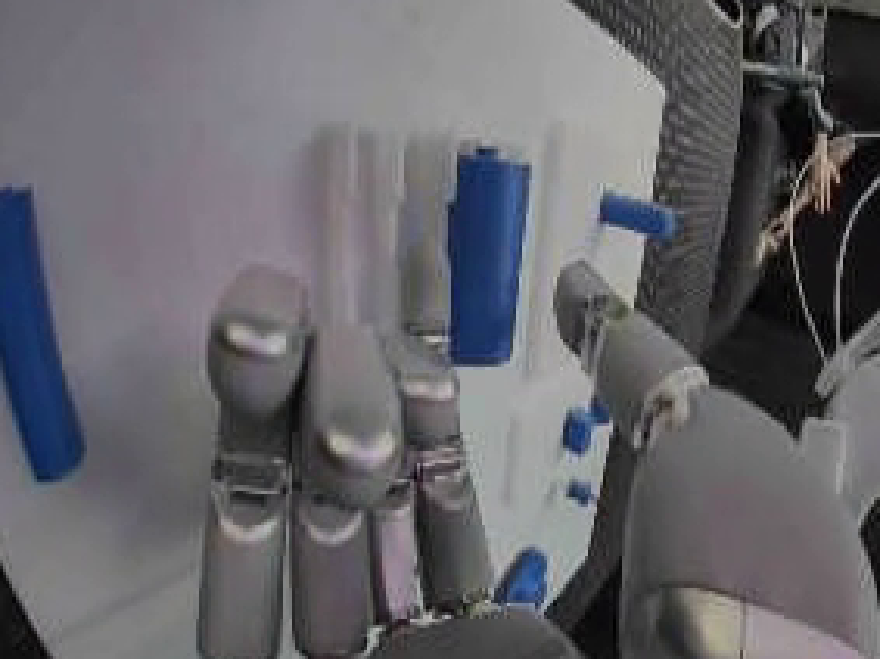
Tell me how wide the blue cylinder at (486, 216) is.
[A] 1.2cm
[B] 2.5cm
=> B
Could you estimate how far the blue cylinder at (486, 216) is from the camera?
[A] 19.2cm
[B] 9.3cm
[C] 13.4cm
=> C
